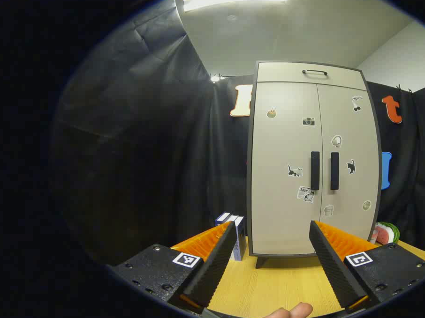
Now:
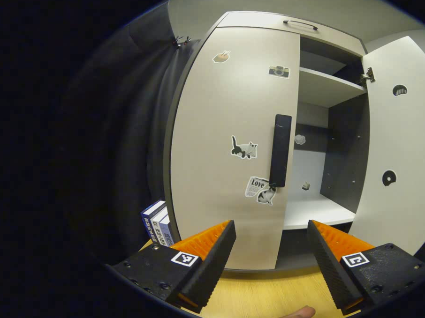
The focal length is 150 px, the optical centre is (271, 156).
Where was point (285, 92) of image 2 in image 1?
[314, 136]
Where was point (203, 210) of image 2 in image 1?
[270, 210]
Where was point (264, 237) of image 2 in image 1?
[308, 227]
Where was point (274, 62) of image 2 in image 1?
[304, 114]
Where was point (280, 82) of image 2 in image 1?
[310, 129]
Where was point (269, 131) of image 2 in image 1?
[308, 161]
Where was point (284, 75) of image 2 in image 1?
[312, 124]
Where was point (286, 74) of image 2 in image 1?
[313, 123]
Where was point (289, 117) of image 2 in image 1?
[318, 152]
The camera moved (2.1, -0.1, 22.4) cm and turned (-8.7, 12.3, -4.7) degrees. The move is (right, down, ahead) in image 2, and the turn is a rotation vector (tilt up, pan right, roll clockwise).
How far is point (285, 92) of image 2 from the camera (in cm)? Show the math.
In image 1: (314, 136)
Lens distortion: too large to triangulate
Estimated depth ~ 28.6 cm
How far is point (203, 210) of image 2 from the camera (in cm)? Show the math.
In image 1: (270, 210)
Lens distortion: too large to triangulate
Estimated depth ~ 27.6 cm
